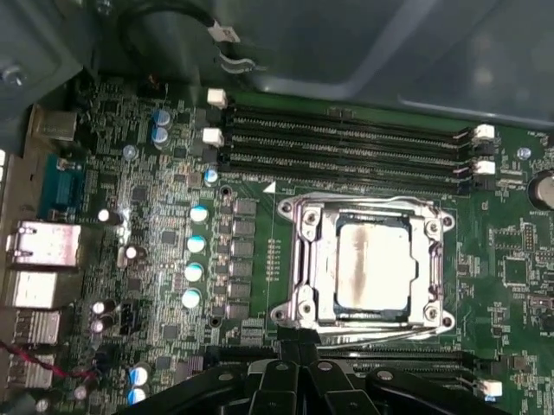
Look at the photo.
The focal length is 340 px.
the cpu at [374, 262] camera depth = 18.1cm
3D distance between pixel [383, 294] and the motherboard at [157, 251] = 11.9cm
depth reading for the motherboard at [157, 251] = 17.3cm
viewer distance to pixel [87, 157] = 17.3cm
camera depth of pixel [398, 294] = 18.2cm
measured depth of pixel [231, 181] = 18.3cm
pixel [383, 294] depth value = 18.0cm
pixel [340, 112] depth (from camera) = 19.5cm
